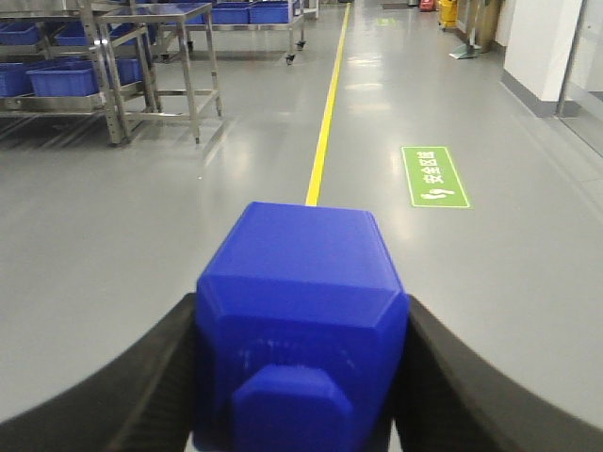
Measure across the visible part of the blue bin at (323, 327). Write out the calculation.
Real size ≈ 4.3 cm
Edge pixels: (197, 327), (404, 328)
Size in the image = sqrt((404 - 197)^2 + (328 - 327)^2) = 207 px
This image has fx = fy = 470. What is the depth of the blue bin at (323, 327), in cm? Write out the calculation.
Distance from the camera = focal length * real size / size in the image = 470 * 4.3 / 207 = 9.8 cm
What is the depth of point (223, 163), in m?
2.720
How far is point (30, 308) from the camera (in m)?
1.657
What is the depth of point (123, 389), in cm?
7.3
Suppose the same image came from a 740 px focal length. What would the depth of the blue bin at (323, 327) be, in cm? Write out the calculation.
Distance from the camera = focal length * real size / size in the image = 740 * 4.3 / 207 = 15.4 cm
